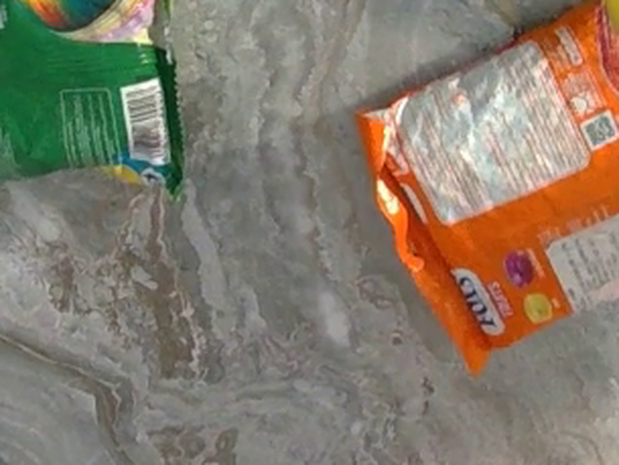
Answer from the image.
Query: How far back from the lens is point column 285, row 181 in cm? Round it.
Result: 37 cm
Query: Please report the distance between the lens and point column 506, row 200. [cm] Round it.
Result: 33 cm
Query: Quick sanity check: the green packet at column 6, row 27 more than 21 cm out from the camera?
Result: Yep
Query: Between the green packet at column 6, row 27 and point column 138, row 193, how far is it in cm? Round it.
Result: 10 cm
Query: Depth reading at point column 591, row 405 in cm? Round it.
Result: 42 cm
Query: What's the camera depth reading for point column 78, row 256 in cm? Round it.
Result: 38 cm
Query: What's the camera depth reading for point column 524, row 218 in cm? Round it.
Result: 34 cm
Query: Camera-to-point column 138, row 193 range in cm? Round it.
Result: 37 cm
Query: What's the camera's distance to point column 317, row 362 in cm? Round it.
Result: 41 cm
